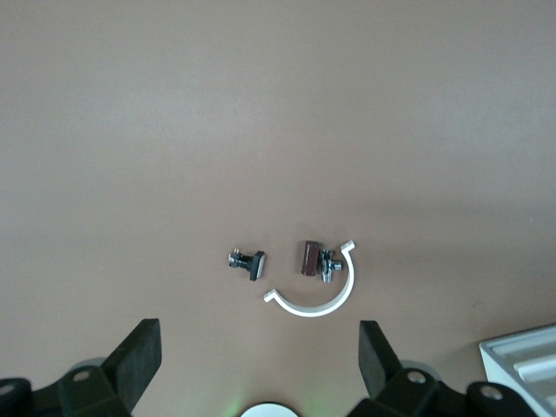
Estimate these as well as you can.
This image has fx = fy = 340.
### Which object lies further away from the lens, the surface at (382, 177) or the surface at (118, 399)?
The farther one is the surface at (382, 177).

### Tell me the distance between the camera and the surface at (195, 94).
About 0.598 meters from the camera.

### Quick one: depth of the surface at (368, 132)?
Around 0.596 meters.

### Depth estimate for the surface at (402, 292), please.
About 0.646 meters.

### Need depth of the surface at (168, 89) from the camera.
Looks like 0.599 meters.

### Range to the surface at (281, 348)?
I'd say 0.679 meters.

